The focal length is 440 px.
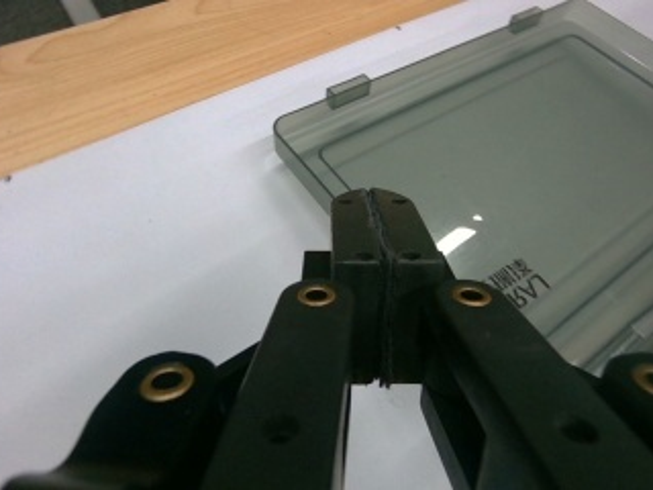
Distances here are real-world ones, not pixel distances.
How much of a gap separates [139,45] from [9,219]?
4.95 inches

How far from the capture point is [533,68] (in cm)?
24.2

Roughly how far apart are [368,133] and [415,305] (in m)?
0.13

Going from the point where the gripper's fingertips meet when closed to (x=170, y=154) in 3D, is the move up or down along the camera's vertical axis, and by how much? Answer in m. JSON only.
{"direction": "up", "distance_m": 0.040}

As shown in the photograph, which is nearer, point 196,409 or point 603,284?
point 196,409

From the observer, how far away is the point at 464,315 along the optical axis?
2.85 inches

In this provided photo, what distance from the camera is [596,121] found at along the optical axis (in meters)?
0.23

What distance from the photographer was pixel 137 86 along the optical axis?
22.6cm

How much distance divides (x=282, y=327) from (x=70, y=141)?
0.606 ft

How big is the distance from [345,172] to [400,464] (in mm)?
115

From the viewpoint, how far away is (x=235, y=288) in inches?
6.34

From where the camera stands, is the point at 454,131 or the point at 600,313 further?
the point at 454,131

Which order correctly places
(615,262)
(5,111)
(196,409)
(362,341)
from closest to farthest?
(196,409) < (362,341) < (615,262) < (5,111)

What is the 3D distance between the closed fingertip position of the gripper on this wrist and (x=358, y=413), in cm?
6.4

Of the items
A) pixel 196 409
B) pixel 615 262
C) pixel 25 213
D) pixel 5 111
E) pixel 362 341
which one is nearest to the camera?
pixel 196 409

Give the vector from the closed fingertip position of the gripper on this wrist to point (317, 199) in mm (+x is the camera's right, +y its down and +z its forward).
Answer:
(-16, -21, 71)

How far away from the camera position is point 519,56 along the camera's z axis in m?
0.25

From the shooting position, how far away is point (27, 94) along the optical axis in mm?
215

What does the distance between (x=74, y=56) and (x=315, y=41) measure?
0.13 meters

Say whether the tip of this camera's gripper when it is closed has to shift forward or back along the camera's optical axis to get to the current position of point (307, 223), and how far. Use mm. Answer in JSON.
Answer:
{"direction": "forward", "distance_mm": 66}

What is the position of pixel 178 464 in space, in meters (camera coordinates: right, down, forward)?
(-0.017, 0.025, 0.051)

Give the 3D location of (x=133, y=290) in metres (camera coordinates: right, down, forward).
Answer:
(-0.067, 0.016, 0.156)

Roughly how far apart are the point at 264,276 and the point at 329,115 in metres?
0.09

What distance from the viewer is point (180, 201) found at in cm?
17.5

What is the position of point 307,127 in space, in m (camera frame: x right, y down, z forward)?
(-0.009, -0.053, 0.201)

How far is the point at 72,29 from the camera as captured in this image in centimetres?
24.1
